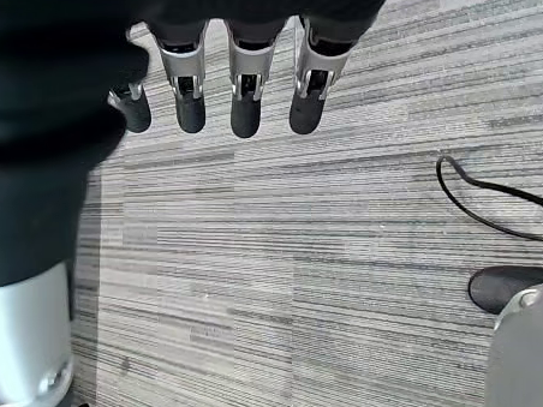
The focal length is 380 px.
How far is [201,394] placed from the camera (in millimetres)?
761

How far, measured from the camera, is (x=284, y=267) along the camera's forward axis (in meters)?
0.69

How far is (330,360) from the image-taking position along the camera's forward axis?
64.5 centimetres

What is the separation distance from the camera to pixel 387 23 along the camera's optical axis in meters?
0.64

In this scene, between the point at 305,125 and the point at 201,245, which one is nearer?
the point at 305,125

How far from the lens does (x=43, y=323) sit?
0.212 ft

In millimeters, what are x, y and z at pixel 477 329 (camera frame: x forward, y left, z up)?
(560, -278, -174)

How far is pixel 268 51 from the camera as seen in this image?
14.4 centimetres

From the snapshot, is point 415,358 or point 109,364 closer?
point 415,358

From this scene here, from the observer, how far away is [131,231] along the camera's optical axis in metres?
0.89

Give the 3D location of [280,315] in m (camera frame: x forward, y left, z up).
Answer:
(0.692, -0.015, -0.204)

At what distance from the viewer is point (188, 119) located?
7.07 inches

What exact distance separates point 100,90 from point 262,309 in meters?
0.68

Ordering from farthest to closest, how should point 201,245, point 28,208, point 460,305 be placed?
1. point 201,245
2. point 460,305
3. point 28,208

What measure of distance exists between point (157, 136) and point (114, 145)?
0.84 metres

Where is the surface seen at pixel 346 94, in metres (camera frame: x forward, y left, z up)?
(0.659, -0.120, 0.180)

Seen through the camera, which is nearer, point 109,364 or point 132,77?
point 132,77

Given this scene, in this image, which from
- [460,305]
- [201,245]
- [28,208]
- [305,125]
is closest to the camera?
[28,208]

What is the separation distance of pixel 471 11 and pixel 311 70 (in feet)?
1.85

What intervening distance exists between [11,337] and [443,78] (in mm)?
646

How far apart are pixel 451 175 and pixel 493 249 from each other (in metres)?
0.11

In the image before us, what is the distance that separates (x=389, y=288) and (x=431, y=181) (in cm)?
17.1

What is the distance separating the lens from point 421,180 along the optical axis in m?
0.60
